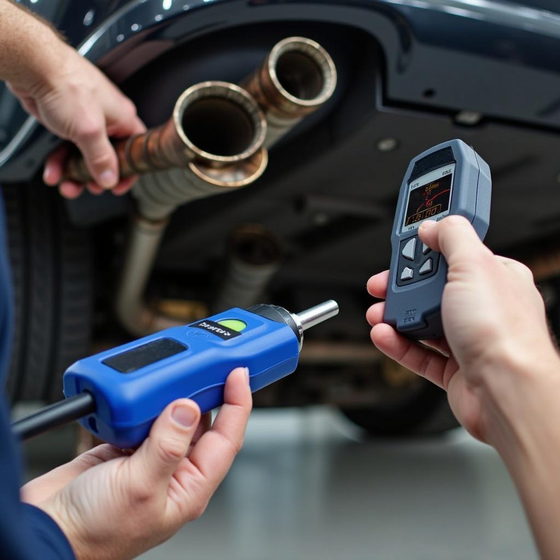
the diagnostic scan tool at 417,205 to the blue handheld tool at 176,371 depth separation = 13.8 cm.
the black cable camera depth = 63.8 cm.
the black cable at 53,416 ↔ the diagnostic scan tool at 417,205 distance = 35.2 cm.
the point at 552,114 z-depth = 104.2 cm.
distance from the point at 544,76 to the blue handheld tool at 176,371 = 55.1 cm.
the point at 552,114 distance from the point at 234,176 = 37.1 cm.
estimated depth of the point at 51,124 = 99.7 cm.
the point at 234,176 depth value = 94.8 cm.
